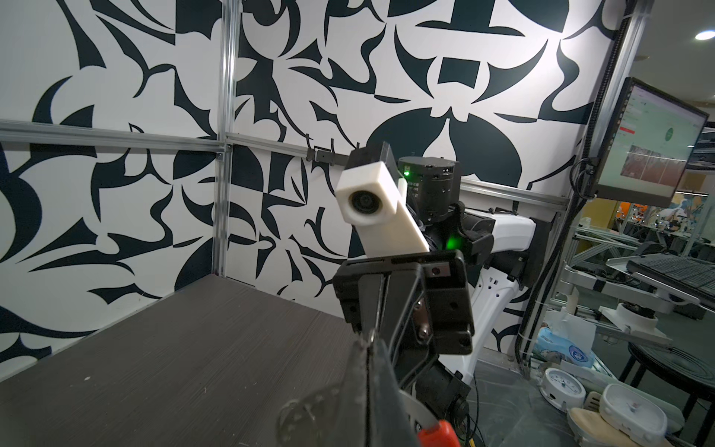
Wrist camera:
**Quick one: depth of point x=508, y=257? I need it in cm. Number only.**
46.9

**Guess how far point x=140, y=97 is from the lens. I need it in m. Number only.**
0.586

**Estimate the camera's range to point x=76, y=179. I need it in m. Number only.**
0.511

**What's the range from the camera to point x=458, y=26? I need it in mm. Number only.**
639

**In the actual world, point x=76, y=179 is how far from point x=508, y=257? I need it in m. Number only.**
0.874

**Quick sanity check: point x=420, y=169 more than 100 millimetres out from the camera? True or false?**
True.

